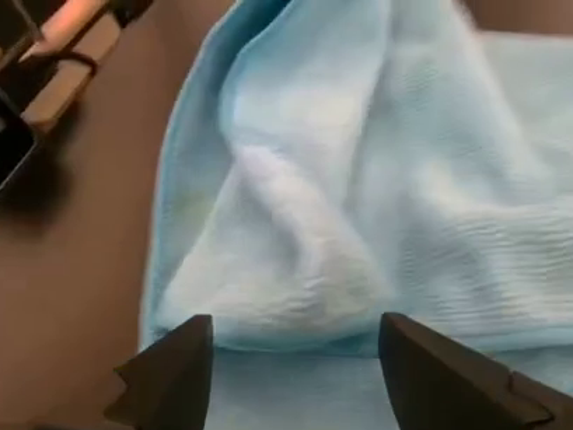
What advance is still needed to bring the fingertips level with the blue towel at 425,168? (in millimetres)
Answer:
51 mm
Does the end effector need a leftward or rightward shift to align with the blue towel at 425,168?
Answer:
Right
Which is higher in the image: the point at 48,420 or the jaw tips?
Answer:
The jaw tips
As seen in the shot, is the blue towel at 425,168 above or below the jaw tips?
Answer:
Above
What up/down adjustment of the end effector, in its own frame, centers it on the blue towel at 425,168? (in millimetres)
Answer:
Up: 30 mm
